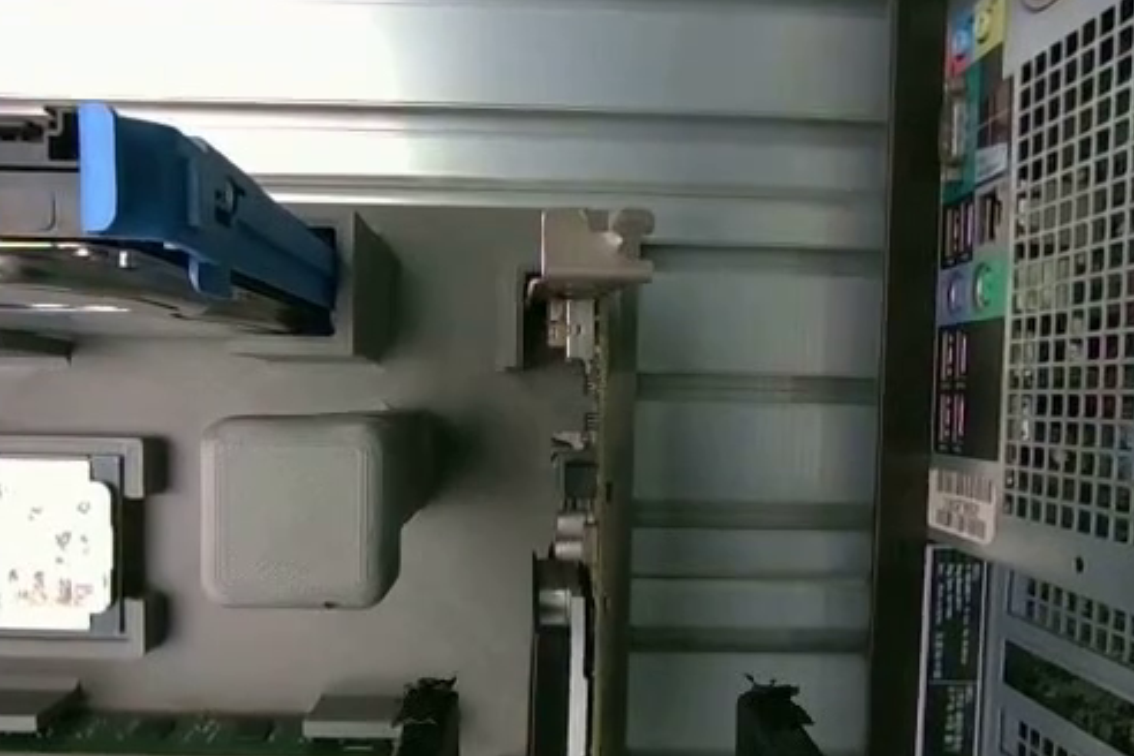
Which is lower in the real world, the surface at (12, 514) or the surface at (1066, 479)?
The surface at (12, 514)

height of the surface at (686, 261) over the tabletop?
About 0.0 centimeters

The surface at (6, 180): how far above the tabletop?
About 15.5 centimeters

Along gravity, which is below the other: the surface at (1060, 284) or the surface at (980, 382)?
The surface at (980, 382)

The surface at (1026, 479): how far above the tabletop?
About 6.3 centimeters

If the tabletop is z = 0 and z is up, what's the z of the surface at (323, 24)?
About 0.0 centimeters

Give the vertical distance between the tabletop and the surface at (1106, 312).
About 9.3 centimeters

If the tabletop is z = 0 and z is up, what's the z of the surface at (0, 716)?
About 3.2 centimeters

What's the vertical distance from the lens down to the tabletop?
About 28.1 centimeters

